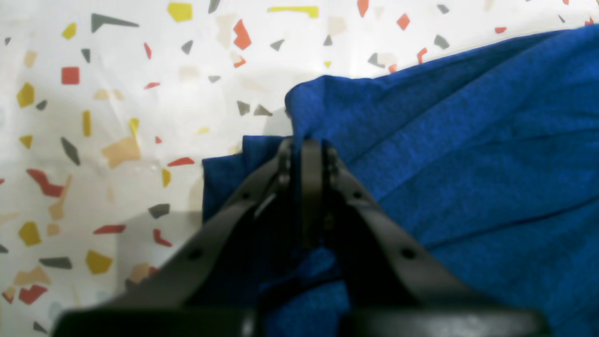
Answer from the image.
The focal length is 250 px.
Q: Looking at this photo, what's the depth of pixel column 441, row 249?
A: About 141 mm.
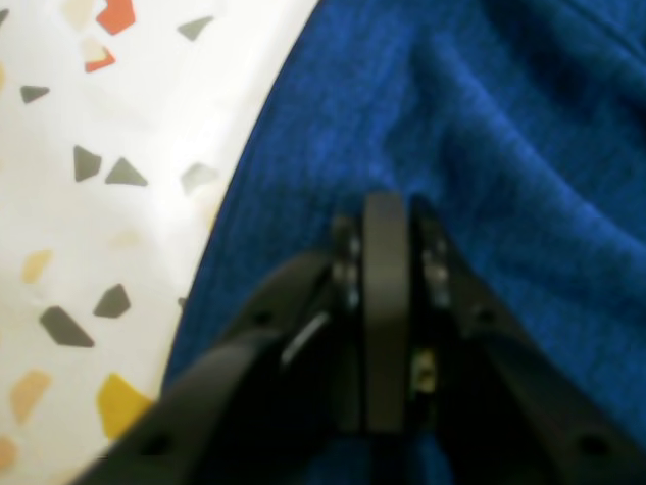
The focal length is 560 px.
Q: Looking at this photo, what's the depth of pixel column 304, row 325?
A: About 88 mm.
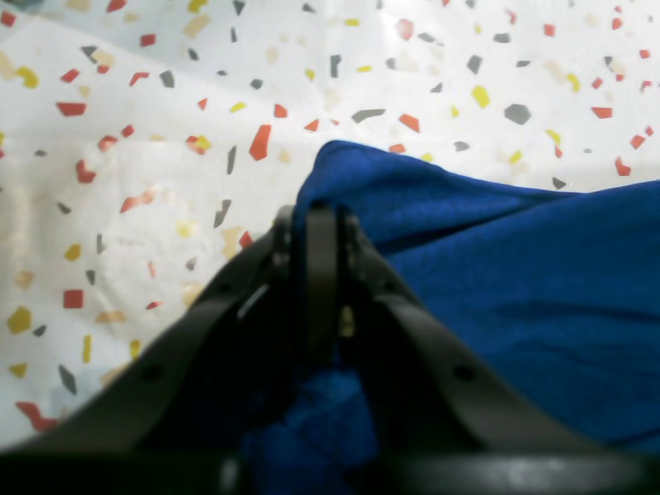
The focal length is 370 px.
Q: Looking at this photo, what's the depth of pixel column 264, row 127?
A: About 205 mm.
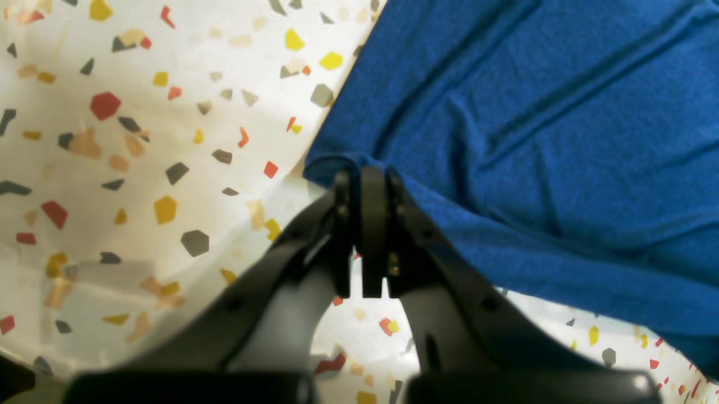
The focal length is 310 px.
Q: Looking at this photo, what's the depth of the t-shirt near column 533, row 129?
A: About 224 mm.
